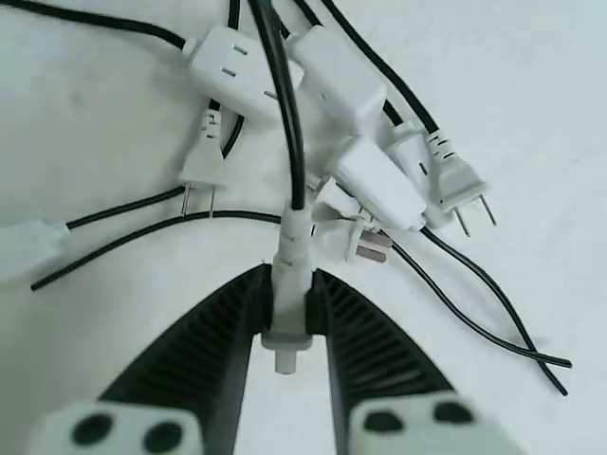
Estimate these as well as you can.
Compare the white plug at column 290, row 248 with the socket at column 233, row 64: which one is closer to the camera? white plug
So how far away from us is pixel column 102, row 435 in this picture? In centimetres, please. 7.0
what's the gap in depth from pixel column 211, row 317 to pixel column 91, row 45
In centimetres, please. 11.1
Where along the depth axis is pixel column 277, row 435, counting from the camera? In centimetres, please. 21.9
